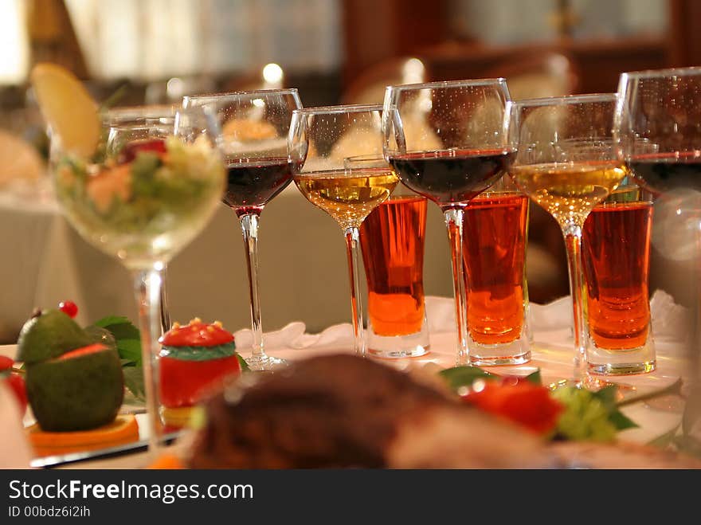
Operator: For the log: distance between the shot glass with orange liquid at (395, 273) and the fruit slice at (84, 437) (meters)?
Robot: 0.324
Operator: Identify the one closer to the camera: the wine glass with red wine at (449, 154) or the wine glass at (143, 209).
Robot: wine glass
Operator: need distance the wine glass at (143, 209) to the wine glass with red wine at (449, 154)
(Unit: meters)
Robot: 0.309
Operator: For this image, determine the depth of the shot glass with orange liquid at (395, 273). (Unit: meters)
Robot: 1.210
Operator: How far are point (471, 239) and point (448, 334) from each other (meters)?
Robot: 0.142
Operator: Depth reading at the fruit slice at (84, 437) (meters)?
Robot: 0.961
